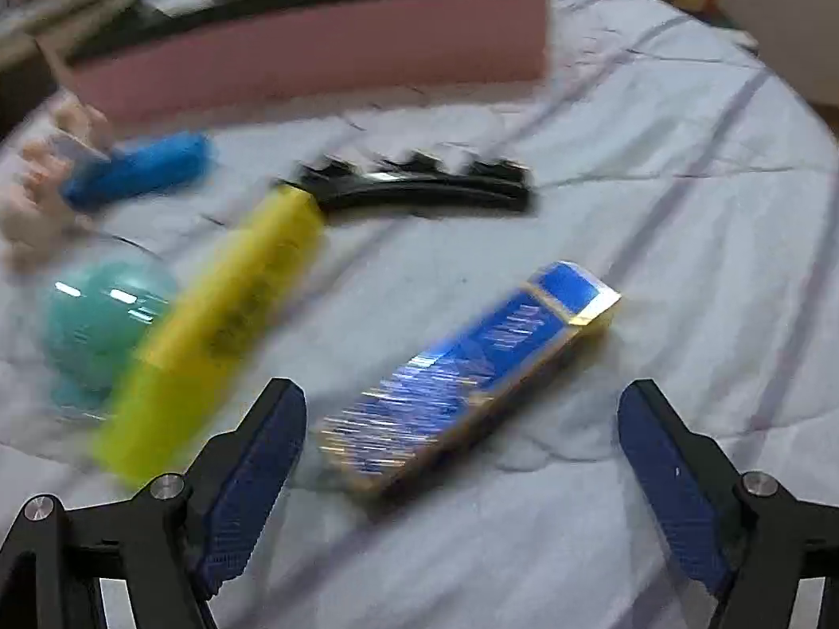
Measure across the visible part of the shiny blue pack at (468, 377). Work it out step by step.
Physical size: about 2.0 cm
Edge pixels: (444, 341), (493, 413)
Size in the image = sqrt((493 - 444)^2 + (413 - 341)^2) = 87 px
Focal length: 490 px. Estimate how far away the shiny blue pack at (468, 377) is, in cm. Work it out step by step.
Distance from the camera = focal length * physical size / size in the image = 490 * 2.0 / 87 = 11.3 cm
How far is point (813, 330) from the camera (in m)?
0.117
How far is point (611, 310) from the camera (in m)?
0.120
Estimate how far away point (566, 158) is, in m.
0.175
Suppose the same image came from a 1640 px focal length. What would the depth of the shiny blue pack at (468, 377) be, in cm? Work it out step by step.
Distance from the camera = focal length * physical size / size in the image = 1640 * 2.0 / 87 = 37.7 cm
